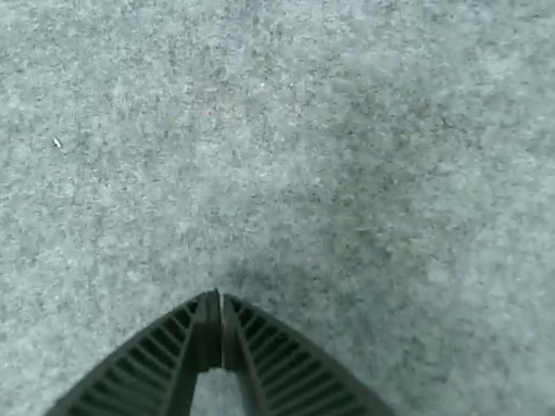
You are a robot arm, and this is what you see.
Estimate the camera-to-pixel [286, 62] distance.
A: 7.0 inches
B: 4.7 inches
A

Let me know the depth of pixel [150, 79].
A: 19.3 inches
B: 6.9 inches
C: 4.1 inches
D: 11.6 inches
B

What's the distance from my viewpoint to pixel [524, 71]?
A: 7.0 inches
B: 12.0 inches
A

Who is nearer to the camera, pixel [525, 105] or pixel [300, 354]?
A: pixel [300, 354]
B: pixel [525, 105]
A

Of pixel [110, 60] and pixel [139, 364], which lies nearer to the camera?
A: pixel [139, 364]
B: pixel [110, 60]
A

